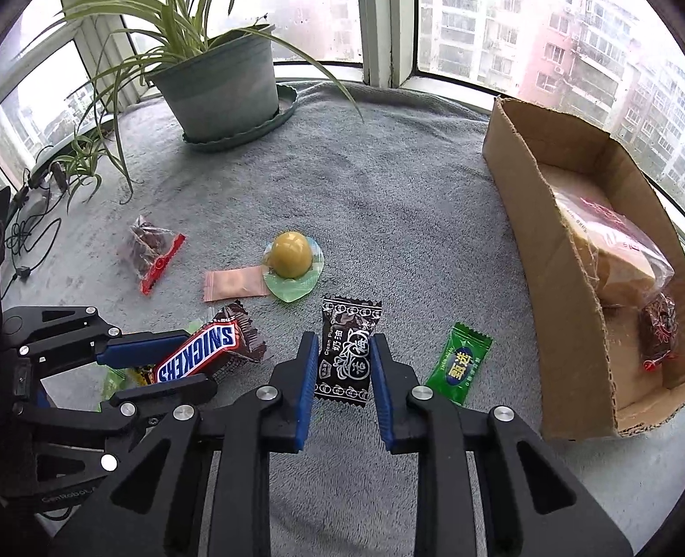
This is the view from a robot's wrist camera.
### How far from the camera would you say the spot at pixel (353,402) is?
11.6 centimeters or so.

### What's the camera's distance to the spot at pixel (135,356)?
11.1 centimeters.

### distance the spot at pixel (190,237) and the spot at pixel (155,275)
Estimated: 4.3 centimeters.

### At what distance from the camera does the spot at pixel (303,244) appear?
I'd estimate 16.6 centimeters.

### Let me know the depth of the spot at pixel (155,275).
That's 17.6 centimeters.

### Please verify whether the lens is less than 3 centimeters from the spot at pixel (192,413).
nope

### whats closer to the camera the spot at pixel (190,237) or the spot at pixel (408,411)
It's the spot at pixel (408,411).

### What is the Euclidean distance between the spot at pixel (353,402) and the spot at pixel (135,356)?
Roughly 11.7 centimeters in a straight line.

